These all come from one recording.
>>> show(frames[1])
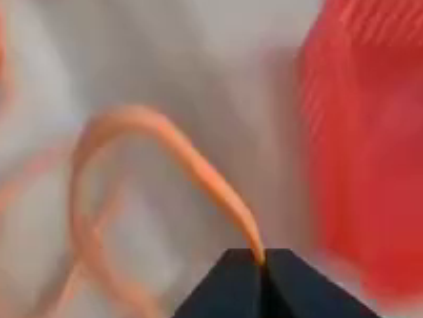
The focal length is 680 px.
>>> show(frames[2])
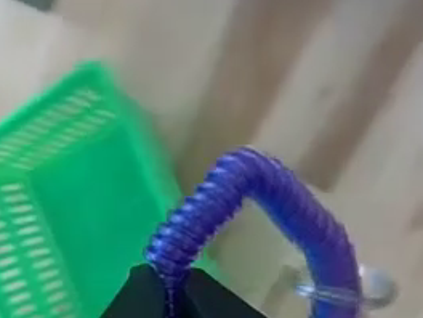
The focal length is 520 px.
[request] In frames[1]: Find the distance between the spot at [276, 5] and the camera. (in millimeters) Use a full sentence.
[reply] Judging by eye, the spot at [276, 5] is 289 millimeters from the camera.
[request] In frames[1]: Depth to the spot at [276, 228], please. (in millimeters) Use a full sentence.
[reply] The spot at [276, 228] lies at roughly 278 millimeters from the camera.
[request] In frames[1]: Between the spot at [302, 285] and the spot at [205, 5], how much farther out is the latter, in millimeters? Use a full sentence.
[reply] The extra depth of the spot at [205, 5] over the spot at [302, 285] is 190 millimeters.
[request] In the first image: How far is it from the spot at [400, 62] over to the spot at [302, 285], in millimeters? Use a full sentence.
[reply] The vector from the spot at [400, 62] to the spot at [302, 285] has a length of 231 millimeters.
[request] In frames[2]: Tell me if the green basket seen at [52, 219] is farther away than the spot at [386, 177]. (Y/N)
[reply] Y
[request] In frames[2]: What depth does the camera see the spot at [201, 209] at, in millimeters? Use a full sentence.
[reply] Looking through the camera, the spot at [201, 209] is about 101 millimeters away.
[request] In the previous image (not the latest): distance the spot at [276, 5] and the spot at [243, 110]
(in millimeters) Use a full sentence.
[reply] The distance of the spot at [276, 5] from the spot at [243, 110] is about 49 millimeters.
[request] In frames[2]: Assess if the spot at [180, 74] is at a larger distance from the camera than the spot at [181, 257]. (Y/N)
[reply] Y
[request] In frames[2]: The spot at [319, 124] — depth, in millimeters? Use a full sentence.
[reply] The distance between the lens and the spot at [319, 124] is 257 millimeters.
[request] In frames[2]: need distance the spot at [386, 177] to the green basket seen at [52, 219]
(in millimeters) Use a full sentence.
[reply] The direct distance between the spot at [386, 177] and the green basket seen at [52, 219] works out to 183 millimeters.
